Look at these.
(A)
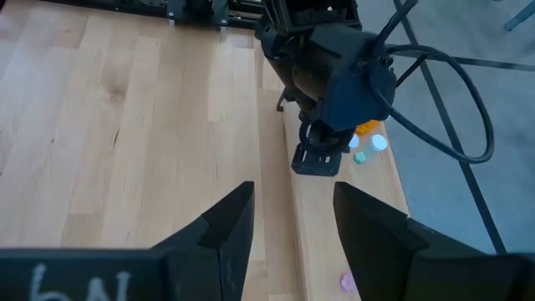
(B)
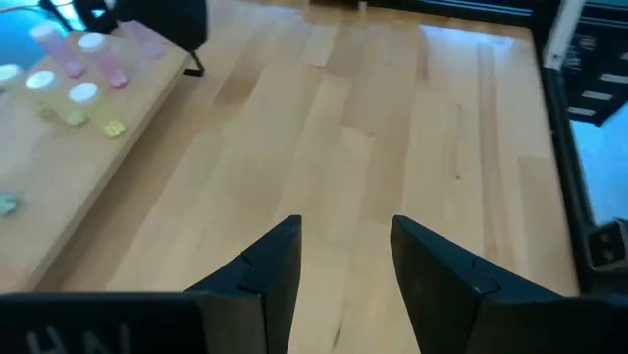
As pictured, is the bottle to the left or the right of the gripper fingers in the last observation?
left

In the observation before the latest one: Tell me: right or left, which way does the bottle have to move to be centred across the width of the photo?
left

